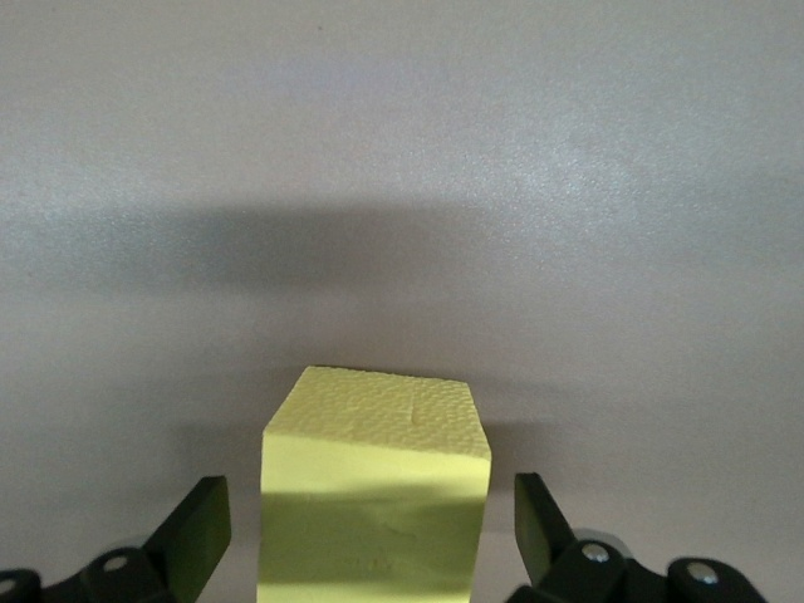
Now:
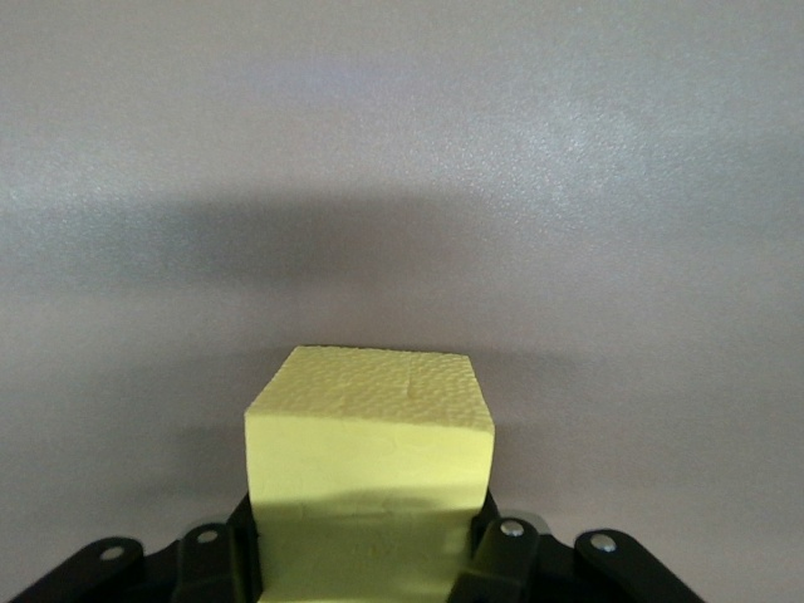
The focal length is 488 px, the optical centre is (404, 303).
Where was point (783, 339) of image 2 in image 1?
[781, 358]
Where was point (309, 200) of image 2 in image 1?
[316, 212]
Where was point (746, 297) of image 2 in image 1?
[745, 315]
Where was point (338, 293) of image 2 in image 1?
[342, 303]
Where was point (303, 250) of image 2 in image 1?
[308, 261]
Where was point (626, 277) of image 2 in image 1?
[625, 293]
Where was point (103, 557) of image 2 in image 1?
on the gripper
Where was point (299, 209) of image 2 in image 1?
[306, 220]
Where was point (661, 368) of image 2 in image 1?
[660, 384]
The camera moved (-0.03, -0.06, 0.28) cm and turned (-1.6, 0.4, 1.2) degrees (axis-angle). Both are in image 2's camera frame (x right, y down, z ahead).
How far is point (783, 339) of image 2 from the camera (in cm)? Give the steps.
In image 1: (781, 358)
Lens distortion: small
Corrected for the turn = (781, 358) rotated by (1.6, -0.4, -1.2) degrees = (776, 336)
Shift in x = 776 - 783 = -7 px, too small to triangulate
Depth by eye ≈ 16.4 cm
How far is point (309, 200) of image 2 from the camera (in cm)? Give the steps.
In image 1: (316, 212)
Lens distortion: small
Corrected for the turn = (316, 212) rotated by (1.6, -0.4, -1.2) degrees = (310, 200)
Shift in x = 310 - 309 = 1 px, too small to triangulate
Depth by eye ≈ 15.9 cm
